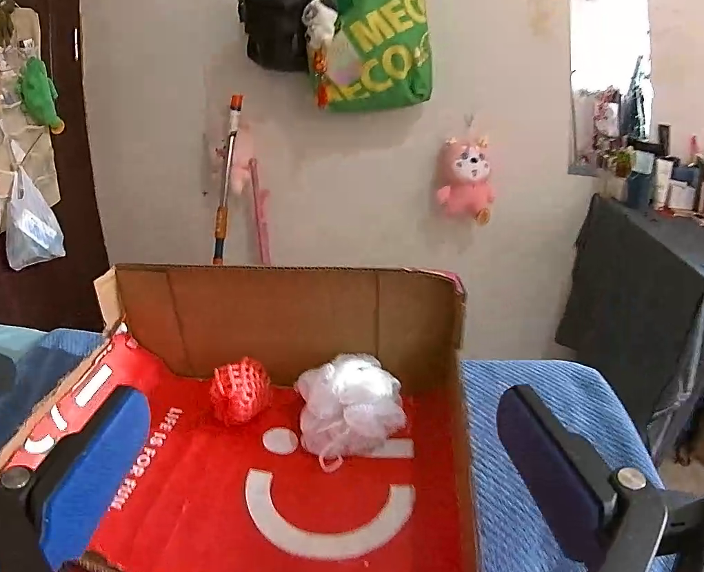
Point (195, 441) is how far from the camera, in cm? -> 35.3cm or so.
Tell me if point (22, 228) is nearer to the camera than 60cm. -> no
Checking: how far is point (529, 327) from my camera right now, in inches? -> Looks like 55.0in.
